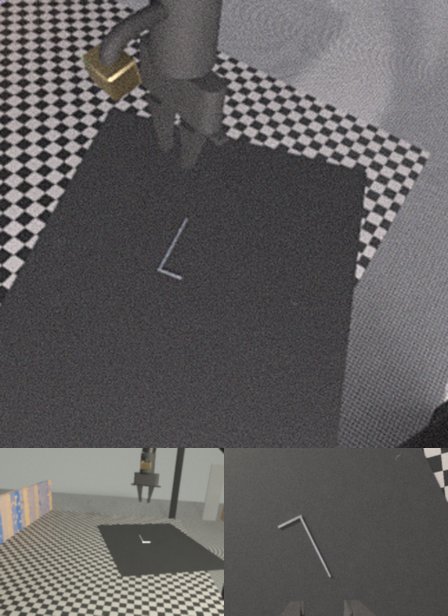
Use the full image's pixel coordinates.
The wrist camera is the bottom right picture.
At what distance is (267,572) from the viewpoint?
0.960ft

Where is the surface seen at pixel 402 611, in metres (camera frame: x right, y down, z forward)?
(0.086, 0.105, 0.322)

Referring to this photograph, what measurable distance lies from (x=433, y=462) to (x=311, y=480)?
0.137 meters

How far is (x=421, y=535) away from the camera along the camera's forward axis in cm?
30.6

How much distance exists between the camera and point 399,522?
0.984ft

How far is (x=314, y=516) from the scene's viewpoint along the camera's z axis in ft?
0.944

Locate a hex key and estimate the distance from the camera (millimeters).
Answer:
(311, 538), 288 millimeters

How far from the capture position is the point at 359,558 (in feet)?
0.993

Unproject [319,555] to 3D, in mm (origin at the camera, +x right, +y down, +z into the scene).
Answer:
(-21, 29, 293)

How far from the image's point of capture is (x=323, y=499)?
0.936 ft

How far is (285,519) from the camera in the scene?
0.933ft

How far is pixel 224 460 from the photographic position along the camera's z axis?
0.873 feet
